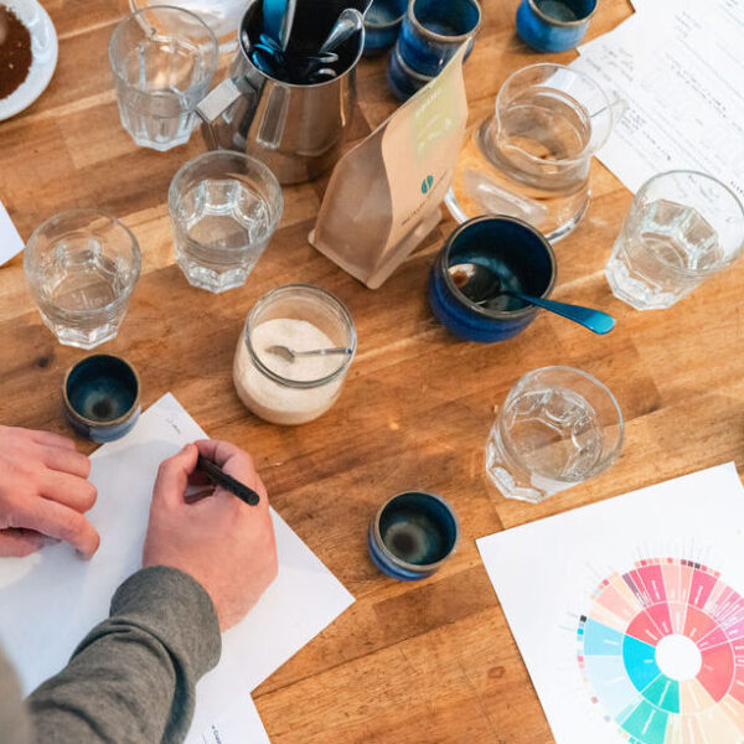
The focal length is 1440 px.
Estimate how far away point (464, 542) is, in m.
1.043
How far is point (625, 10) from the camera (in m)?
1.216
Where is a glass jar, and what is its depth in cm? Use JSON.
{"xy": [296, 373], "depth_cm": 102.7}
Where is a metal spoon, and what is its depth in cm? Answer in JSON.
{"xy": [492, 288], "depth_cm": 108.2}
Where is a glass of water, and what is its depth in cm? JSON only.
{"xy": [161, 73], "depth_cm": 111.3}
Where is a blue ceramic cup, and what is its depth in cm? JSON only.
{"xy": [501, 259], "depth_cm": 108.5}
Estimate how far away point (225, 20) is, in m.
1.130
